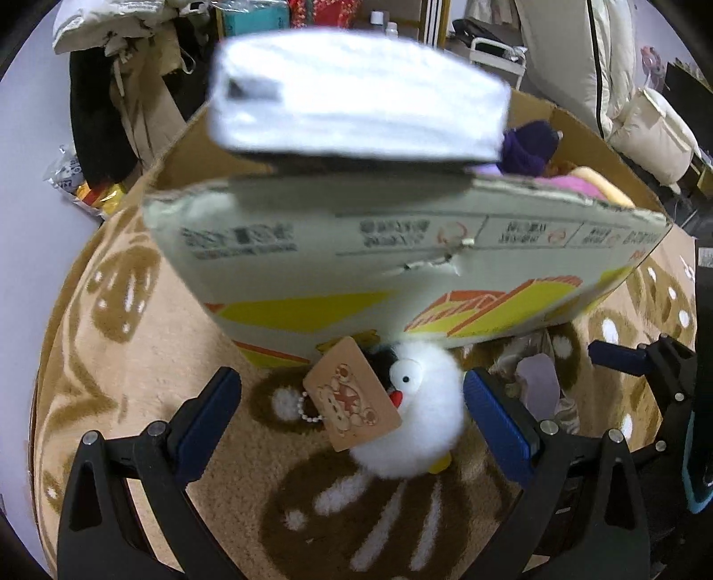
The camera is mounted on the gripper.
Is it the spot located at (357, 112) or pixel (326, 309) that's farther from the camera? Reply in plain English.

Pixel (326, 309) is deeper.

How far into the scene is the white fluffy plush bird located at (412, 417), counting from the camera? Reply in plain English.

The white fluffy plush bird located at (412, 417) sits about 94 mm away.

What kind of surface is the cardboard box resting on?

A soft tan and brown patterned blanket

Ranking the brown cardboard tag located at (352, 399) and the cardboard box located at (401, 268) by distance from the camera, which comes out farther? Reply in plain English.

The brown cardboard tag is the farther one.

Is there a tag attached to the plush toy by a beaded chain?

Yes, a tag with a beaded chain is on the plush toy.

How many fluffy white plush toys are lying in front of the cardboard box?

There is one fluffy white plush toy in front of the box.

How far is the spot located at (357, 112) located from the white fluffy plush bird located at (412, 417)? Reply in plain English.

Around 98 mm.

